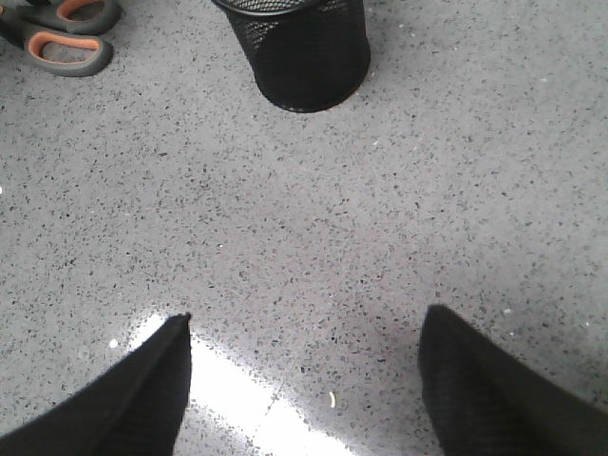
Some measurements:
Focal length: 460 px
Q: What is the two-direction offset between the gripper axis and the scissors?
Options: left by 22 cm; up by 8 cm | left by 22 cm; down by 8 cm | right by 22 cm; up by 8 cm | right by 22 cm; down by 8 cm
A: left by 22 cm; up by 8 cm
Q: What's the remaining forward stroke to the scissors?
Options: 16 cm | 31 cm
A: 31 cm
